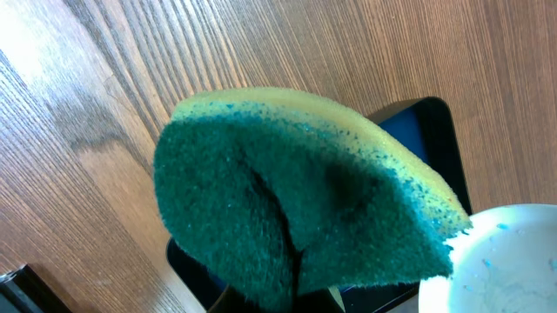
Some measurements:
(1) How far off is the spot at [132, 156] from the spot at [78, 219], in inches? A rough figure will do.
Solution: 3 inches
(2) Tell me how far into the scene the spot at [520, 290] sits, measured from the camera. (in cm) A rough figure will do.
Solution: 20 centimetres
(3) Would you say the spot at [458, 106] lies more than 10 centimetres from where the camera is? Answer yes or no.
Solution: yes
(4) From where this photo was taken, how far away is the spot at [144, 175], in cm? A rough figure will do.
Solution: 24 centimetres
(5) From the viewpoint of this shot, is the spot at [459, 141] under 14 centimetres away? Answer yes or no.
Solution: no
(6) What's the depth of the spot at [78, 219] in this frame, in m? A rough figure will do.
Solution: 0.24 metres
